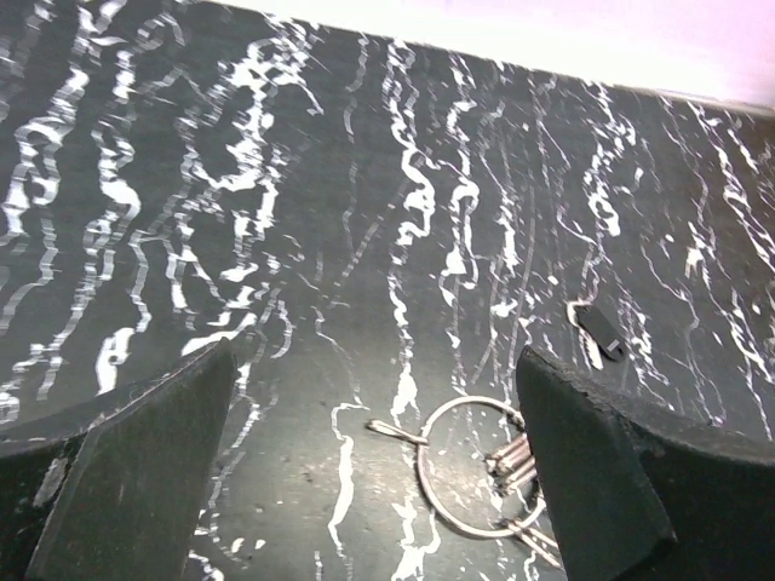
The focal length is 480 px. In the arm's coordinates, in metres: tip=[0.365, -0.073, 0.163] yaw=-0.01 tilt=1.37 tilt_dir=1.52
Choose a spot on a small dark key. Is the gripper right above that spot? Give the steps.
Small dark key: pixel (593, 321)
Going straight down, the gripper lands at: (321, 446)
Error right in the image ~ 0.199 m
Error up in the image ~ 0.099 m
Image right, in the arm's axes = (cos(yaw), sin(yaw)) = (cos(-0.01), sin(-0.01)) = (1.000, -0.010)
Image up, in the arm's axes = (-sin(yaw), cos(yaw)) = (0.010, 1.000)
Move = error right * image right + error up * image up = 0.199 * (1.000, -0.010) + 0.099 * (0.010, 1.000) = (0.200, 0.097) m
Target = tip + move = (0.365, -0.073) + (0.200, 0.097) = (0.565, 0.024) m
Distance to move = sqrt(0.200**2 + 0.097**2) = 0.222 m
Lined up (within 0.02 m)? 0.222 >= 0.02, so no
